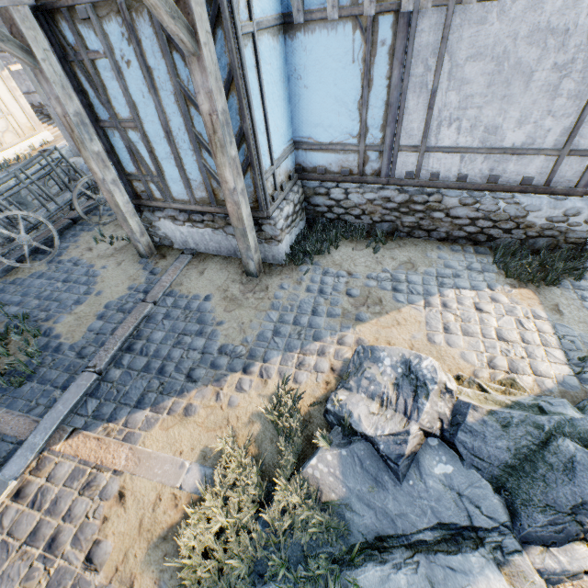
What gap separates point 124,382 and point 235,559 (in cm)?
276

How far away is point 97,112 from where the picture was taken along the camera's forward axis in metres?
4.86

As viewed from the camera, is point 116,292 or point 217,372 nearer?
point 217,372

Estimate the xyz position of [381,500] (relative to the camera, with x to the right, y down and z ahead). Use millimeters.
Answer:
(814, 1914, 2729)

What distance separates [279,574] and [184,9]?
17.6ft

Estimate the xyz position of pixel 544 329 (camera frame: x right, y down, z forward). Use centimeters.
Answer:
(357, 50, 420)

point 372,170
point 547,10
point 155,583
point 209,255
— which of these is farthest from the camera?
point 209,255

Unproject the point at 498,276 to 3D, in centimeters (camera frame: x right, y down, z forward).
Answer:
(349, -31, 502)

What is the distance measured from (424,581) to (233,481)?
1.93 meters

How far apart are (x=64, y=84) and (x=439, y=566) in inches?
285

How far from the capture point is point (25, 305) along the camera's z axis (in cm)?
567

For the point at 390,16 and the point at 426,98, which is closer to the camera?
the point at 390,16

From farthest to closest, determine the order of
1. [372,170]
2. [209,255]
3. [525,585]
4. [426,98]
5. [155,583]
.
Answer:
[209,255] > [372,170] > [426,98] > [155,583] > [525,585]

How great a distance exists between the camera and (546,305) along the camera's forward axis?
4488mm

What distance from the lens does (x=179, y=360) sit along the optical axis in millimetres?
4418

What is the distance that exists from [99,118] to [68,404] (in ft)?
14.9

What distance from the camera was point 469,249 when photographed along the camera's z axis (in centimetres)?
558

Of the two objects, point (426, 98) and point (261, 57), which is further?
point (426, 98)

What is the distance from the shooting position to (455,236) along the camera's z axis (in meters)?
5.67

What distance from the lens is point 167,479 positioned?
10.8 feet

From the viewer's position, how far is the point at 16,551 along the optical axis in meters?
2.97

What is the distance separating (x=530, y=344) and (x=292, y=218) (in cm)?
430

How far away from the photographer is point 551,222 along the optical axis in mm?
4941
